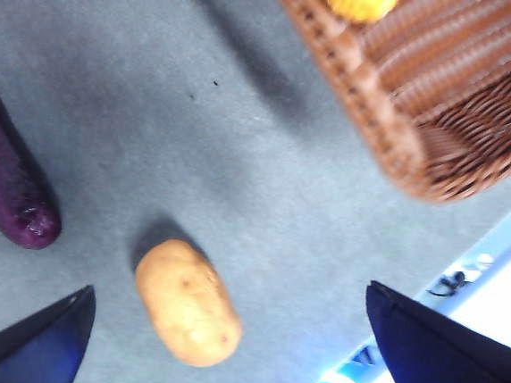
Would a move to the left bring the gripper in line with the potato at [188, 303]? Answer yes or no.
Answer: yes
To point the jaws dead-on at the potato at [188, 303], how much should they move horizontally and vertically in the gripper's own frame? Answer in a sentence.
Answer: The sideways and vertical offset from the gripper's axis to the potato at [188, 303] is 2.8 cm to the left and 7.3 cm down.
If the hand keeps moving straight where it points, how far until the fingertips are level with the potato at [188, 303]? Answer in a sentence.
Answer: In the pointing direction, the distance still to close between the jaws and the potato at [188, 303] is 11.0 cm.
